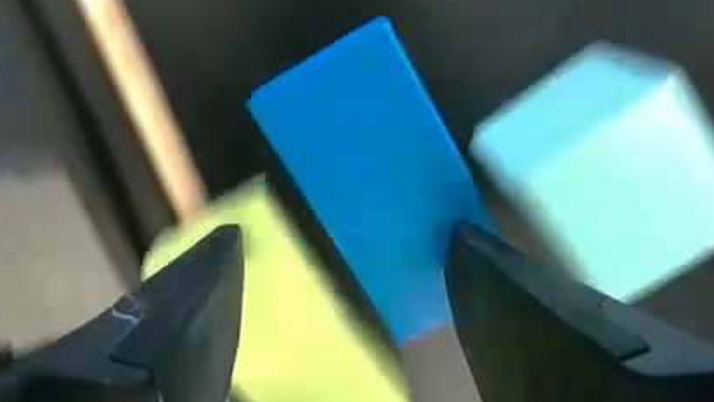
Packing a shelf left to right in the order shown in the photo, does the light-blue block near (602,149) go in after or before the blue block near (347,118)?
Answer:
After
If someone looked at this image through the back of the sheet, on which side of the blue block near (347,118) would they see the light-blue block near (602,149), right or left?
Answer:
Left
